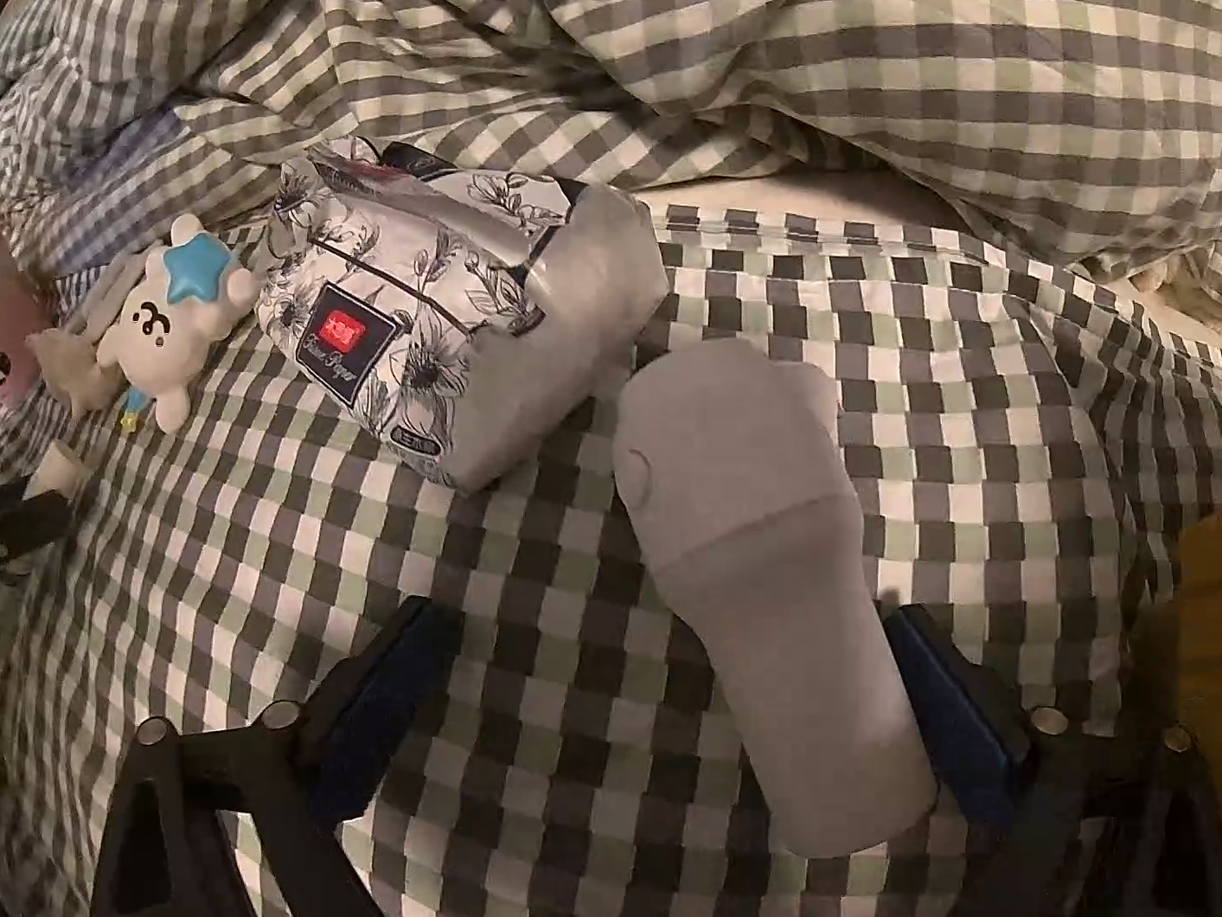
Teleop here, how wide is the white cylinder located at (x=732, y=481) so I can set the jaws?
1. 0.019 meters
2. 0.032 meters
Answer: 2
